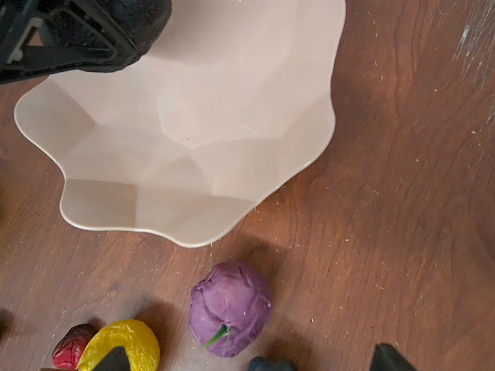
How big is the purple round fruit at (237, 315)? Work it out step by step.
Real span ~ 5.1 cm
Edges: (202, 280), (257, 335)
Apparent span = sqrt((257 - 202)**2 + (335 - 280)**2) = 78 px
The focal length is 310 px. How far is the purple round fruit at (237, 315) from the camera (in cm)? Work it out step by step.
Depth = focal length * real span / apparent span = 310 * 5.1 / 78 = 20.3 cm
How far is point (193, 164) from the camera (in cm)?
26.7
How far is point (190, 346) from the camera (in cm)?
24.9
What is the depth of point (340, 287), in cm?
23.8
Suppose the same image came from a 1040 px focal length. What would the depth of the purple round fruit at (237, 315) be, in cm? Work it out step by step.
Depth = focal length * real span / apparent span = 1040 * 5.1 / 78 = 68.0 cm
